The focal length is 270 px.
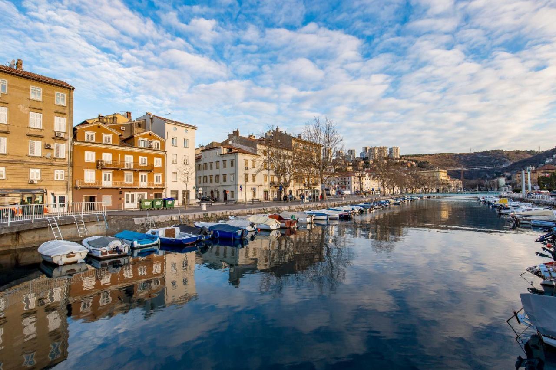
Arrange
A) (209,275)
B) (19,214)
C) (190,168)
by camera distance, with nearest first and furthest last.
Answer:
1. (209,275)
2. (19,214)
3. (190,168)

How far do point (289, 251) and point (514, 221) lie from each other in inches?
1366

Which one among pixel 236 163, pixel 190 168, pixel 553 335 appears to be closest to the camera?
pixel 553 335

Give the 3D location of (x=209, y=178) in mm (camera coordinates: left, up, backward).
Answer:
(15126, 1527, -59156)

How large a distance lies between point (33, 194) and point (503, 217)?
206ft

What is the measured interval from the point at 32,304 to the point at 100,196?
86.5ft

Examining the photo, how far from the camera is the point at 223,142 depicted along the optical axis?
6431cm

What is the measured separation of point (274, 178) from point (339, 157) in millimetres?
15458

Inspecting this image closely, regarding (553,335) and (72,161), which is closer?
(553,335)

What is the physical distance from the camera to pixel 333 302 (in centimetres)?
1053

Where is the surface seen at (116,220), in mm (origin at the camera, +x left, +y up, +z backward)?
(15076, -3328, -25156)

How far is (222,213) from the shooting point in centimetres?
3347

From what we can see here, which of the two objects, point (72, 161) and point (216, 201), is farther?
point (216, 201)

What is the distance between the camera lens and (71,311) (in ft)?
33.0

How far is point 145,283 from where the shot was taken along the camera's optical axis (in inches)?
519

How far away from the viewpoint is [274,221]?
99.7 ft

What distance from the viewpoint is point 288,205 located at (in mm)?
45094

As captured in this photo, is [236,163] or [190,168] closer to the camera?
[190,168]

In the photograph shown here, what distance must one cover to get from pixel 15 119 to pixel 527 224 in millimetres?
60085

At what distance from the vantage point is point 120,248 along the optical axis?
18.3 m

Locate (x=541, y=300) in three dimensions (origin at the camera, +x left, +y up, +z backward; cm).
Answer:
(-718, -314, -732)

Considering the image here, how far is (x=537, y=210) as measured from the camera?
1391 inches

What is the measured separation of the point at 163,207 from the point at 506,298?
35589mm
